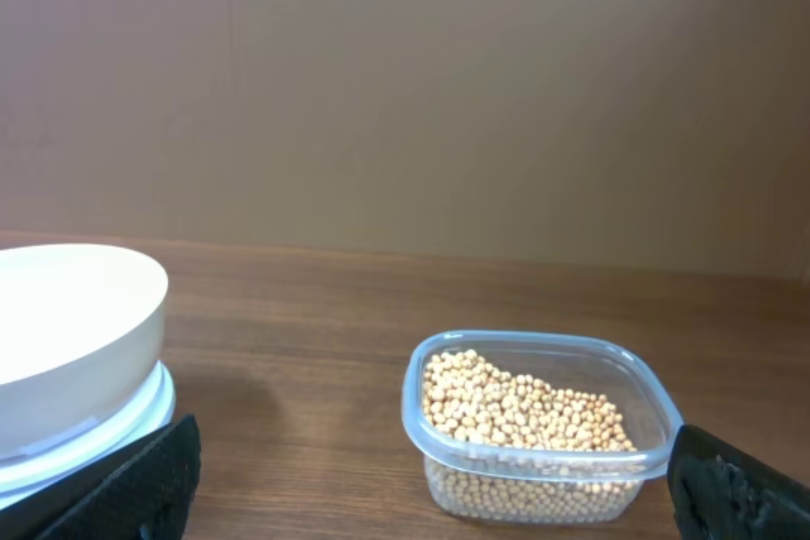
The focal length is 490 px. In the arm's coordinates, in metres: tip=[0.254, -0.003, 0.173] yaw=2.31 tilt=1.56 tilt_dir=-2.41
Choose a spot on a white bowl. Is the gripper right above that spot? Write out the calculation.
White bowl: pixel (62, 302)
Going straight down, the gripper lands: below the image
Error right in the image ≈ -0.261 m
Error up in the image ≈ 0.230 m
Image right, in the arm's axes = (cos(yaw), sin(yaw)) = (cos(2.31), sin(2.31)) = (-0.674, 0.739)
Image up, in the arm's axes = (-sin(yaw), cos(yaw)) = (-0.739, -0.674)
Move = error right · image right + error up · image up = -0.261 · (-0.674, 0.739) + 0.230 · (-0.739, -0.674) = (0.006, -0.348) m
New position = tip + move = (0.254, -0.003) + (0.006, -0.348) = (0.260, -0.351) m
Distance to move = √(0.006² + (-0.348)²) = 0.348 m
Lined up (within 0.02 m)? 0.348 ≥ 0.02, so no
